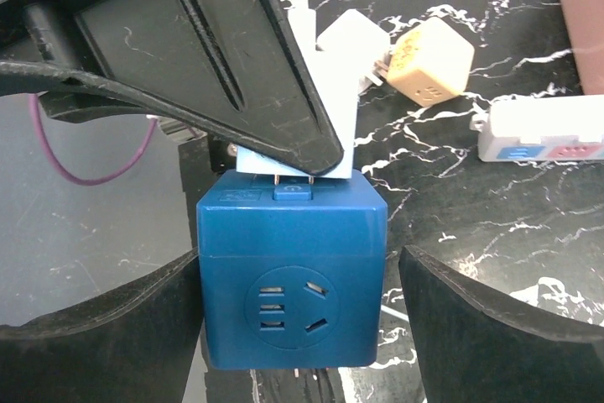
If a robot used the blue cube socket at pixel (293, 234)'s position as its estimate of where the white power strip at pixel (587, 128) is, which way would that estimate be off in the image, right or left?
left
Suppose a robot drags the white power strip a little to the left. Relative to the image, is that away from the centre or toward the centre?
toward the centre
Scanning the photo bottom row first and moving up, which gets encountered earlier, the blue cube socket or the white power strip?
the blue cube socket
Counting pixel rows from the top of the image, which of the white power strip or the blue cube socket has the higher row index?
the blue cube socket
